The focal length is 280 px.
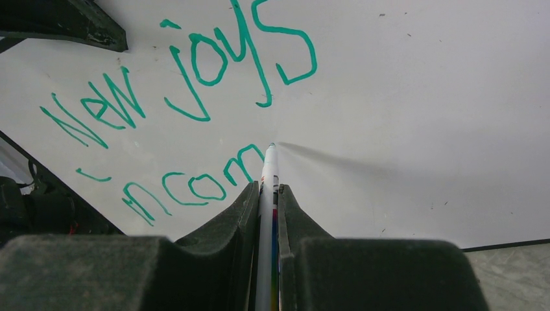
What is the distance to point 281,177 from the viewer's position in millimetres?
225

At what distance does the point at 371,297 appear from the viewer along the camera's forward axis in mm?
29

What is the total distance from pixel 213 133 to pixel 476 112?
6.83 inches

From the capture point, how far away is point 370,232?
25.7cm

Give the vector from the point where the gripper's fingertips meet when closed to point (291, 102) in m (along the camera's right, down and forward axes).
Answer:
(0.013, -0.052, 0.032)

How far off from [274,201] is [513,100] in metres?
0.157

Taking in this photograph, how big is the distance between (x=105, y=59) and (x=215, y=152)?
93 mm

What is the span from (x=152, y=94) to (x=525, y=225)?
313 mm

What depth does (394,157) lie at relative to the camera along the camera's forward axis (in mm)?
202

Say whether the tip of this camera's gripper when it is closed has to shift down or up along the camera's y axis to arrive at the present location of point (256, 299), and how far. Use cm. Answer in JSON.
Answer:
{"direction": "down", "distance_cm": 2.4}

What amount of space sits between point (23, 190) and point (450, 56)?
0.654 m

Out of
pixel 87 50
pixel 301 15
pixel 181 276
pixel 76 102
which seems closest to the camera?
pixel 181 276

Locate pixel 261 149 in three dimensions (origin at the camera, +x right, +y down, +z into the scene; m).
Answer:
(-0.014, -0.004, 0.208)

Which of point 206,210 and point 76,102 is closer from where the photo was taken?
point 76,102

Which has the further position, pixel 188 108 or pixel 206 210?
pixel 206 210

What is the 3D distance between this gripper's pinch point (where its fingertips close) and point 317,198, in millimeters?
97

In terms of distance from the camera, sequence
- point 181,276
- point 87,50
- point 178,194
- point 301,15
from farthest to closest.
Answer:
point 178,194
point 87,50
point 301,15
point 181,276

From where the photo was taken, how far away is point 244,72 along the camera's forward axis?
171mm

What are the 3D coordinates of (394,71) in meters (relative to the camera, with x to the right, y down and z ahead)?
(0.066, -0.048, 0.162)

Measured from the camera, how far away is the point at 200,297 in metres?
0.053

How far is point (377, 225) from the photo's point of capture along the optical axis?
251mm

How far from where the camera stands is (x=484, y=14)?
13.9cm

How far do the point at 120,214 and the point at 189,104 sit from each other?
0.162 metres

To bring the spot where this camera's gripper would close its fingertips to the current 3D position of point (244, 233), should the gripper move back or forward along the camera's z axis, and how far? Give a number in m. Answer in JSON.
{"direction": "back", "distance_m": 0.062}

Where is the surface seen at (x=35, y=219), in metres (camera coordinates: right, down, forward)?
(-0.349, 0.093, 0.398)

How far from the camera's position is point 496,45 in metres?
0.148
